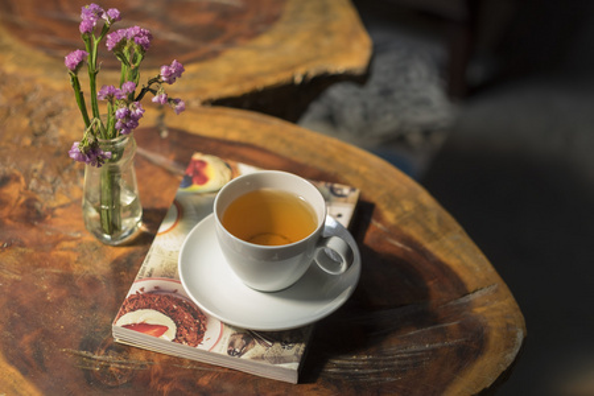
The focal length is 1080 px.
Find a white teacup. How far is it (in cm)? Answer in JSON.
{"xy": [280, 255], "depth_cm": 86.7}
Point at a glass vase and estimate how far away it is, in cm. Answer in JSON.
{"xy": [112, 194], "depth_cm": 95.1}
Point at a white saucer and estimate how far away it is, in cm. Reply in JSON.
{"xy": [254, 302], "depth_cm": 90.3}
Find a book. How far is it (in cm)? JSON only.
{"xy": [181, 316], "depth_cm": 90.2}
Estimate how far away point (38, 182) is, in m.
1.041
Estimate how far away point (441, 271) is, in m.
0.980
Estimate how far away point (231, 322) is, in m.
0.874
